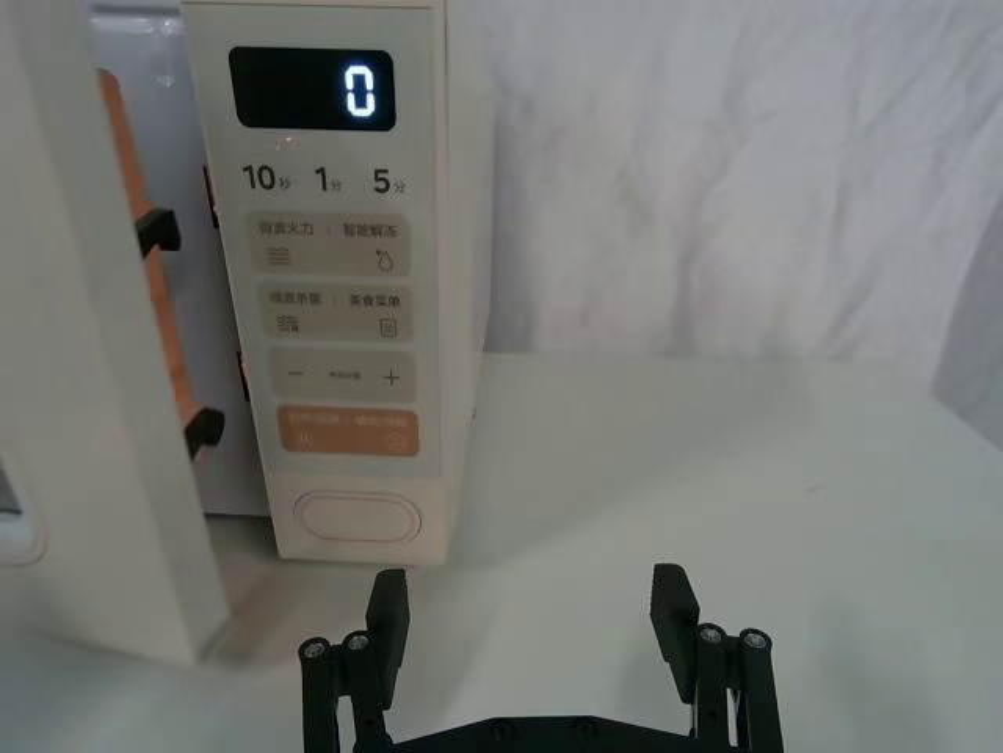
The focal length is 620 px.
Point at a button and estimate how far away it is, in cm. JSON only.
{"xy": [356, 515], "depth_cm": 28.0}
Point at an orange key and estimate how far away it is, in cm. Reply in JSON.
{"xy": [348, 432], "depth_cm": 25.9}
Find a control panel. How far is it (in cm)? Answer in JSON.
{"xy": [337, 267], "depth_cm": 22.6}
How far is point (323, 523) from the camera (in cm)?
28.3
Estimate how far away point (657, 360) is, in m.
0.552
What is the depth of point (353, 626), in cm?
27.5
